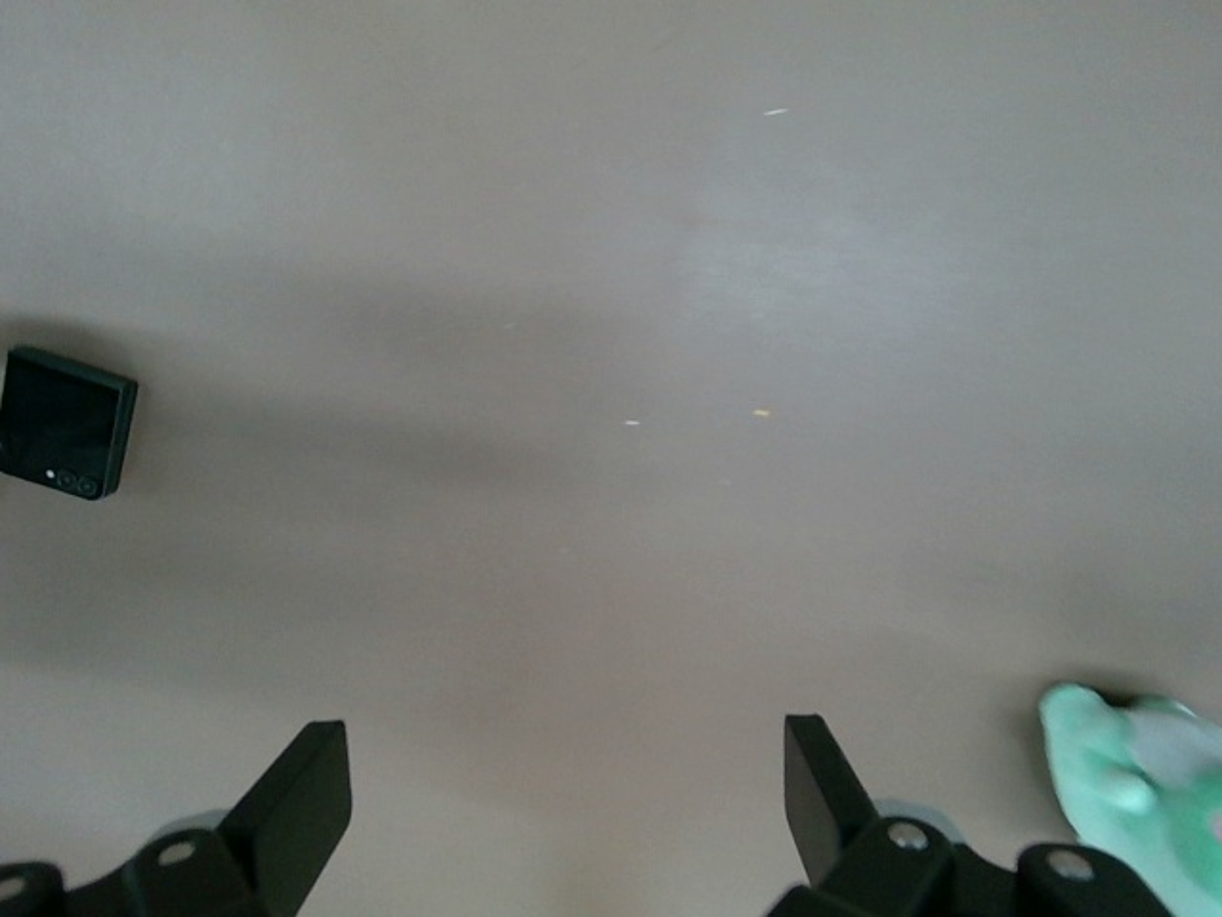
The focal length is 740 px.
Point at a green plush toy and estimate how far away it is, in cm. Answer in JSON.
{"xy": [1137, 763], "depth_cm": 43.0}
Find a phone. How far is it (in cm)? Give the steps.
Location: (69, 421)
Endpoints: (48, 488), (75, 360)
Size in the image = √((75 − 48)² + (488 − 360)²) = 131 px
Physical size ≈ 8.7 cm
Depth = focal length × physical size / size in the image = 740 × 8.7 / 131 = 49.1 cm
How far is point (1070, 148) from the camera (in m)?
0.432
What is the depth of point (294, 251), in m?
0.454
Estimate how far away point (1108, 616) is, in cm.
49.8
